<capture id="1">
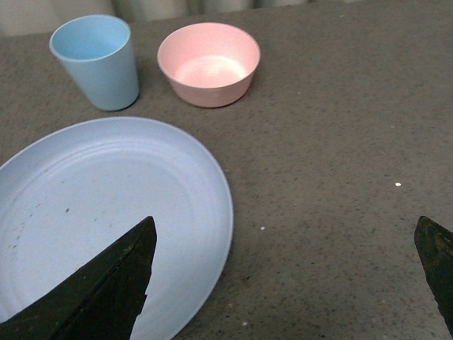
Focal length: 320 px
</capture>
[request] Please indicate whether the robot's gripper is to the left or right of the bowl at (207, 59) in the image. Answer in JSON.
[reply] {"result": "right"}
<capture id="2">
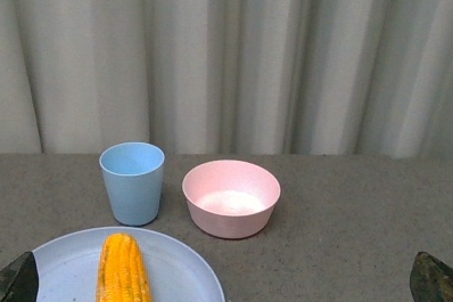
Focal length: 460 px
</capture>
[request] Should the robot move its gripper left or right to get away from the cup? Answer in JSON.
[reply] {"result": "right"}
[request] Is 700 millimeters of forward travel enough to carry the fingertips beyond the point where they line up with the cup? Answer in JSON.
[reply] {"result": true}
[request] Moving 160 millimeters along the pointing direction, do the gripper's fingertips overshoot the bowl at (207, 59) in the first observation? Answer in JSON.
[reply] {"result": false}
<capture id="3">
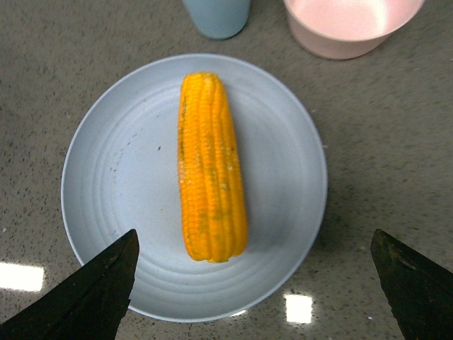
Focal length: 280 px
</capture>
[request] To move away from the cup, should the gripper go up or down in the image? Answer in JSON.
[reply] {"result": "down"}
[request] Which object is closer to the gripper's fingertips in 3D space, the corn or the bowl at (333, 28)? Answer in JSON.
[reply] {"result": "corn"}
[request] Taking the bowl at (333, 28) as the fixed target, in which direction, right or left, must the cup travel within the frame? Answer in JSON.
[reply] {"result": "right"}
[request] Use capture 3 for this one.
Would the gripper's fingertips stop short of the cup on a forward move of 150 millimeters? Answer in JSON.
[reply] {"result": true}
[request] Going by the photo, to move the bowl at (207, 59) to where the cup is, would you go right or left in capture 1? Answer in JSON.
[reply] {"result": "left"}
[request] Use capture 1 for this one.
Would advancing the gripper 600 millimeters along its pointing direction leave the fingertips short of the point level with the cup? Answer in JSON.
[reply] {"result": false}
